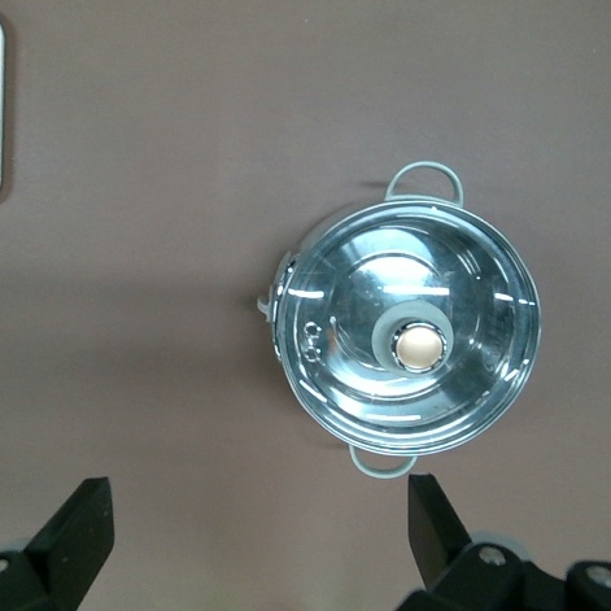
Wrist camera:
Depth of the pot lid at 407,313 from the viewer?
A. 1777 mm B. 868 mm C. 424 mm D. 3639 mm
C.
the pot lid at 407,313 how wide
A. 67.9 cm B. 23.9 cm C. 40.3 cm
B.
